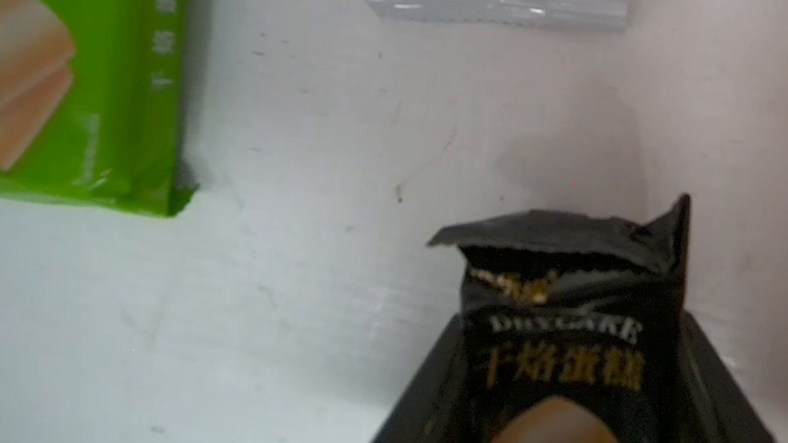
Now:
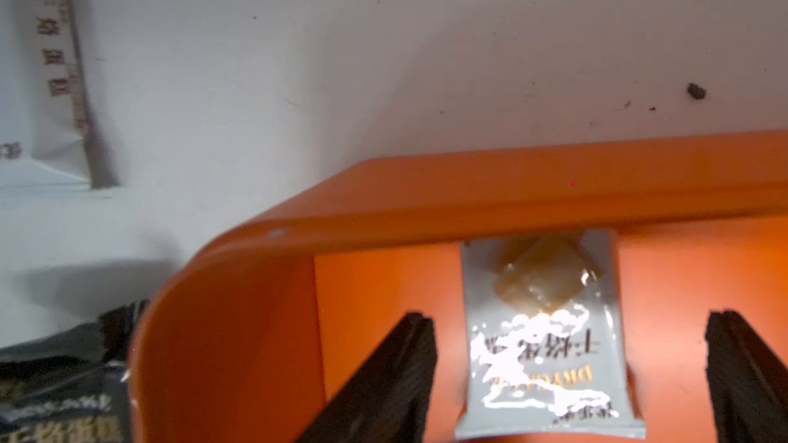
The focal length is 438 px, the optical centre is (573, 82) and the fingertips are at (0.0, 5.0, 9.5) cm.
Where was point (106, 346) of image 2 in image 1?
[673, 252]
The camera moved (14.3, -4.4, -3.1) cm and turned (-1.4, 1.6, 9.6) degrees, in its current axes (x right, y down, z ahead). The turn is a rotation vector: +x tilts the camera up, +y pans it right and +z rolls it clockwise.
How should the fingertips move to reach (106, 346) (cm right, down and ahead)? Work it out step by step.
Same point in image 1: (673, 252)
Lens distortion: small
Without the rotation = (673, 252) rotated by (1.4, -1.6, -9.6) degrees = (685, 221)
Shift in x = 685 − 106 = 579 px
Pixels from centre = 685 − 573 = 112 px
Depth = (focal length × move right − pixels from centre × move ahead) ÷ shift = (438 × 14.3 − 112 × (-3.1)) ÷ 579 = (6263.4 − (-347.2)) ÷ 579 = 6610.6 ÷ 579 = 11.4 cm
Right of the camera ≈ -12.2 cm
Down from the camera ≈ 6.5 cm
Offset = (right, down, depth) − fingertips = (-12.2, 6.5, 11.4) − (0.0, 5.0, 9.5) = (-12.2, 1.5, 1.9) cm
Between the fingers? no
